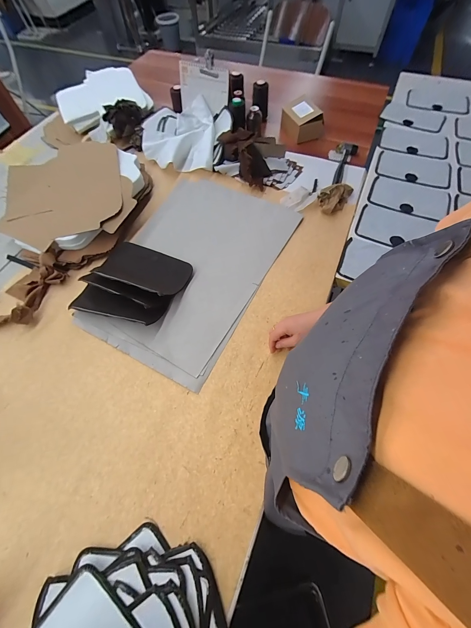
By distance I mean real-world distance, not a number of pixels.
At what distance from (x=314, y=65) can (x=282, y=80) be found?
4.367ft

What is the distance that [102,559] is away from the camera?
39.3 centimetres

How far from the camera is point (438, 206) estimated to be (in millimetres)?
734

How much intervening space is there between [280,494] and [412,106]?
1321 millimetres

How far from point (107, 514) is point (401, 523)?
0.498 metres

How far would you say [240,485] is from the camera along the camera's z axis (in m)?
0.439

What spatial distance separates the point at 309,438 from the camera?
0.623 ft

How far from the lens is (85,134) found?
0.907m

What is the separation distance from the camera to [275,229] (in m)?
0.697

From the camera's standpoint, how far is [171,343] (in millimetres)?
565

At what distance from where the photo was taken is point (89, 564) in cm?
38.7

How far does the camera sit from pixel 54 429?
0.486 metres

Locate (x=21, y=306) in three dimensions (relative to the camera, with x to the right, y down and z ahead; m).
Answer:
(-0.488, -0.017, 0.568)

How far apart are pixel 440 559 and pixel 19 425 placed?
65.5 centimetres

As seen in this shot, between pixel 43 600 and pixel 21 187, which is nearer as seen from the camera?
pixel 43 600

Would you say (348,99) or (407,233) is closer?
(407,233)

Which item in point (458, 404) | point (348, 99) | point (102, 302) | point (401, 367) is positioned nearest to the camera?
point (458, 404)

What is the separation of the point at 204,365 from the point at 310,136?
2.783 ft

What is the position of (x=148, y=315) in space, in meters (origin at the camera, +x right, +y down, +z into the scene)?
(-0.195, 0.004, 0.559)

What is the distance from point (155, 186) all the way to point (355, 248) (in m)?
0.629

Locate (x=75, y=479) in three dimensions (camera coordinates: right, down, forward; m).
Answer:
(-0.291, 0.300, 0.453)

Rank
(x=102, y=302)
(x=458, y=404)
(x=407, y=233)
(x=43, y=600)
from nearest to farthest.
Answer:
1. (x=458, y=404)
2. (x=43, y=600)
3. (x=102, y=302)
4. (x=407, y=233)

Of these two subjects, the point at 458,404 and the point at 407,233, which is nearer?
the point at 458,404
